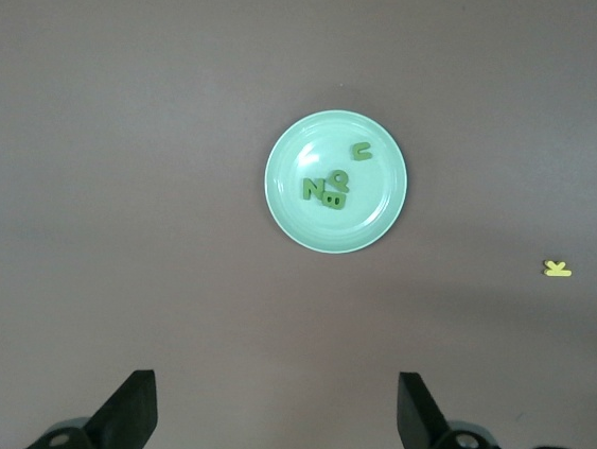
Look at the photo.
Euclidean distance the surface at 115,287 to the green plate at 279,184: 32 centimetres.
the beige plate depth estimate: Beige plate not visible.
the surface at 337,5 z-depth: 58 centimetres.
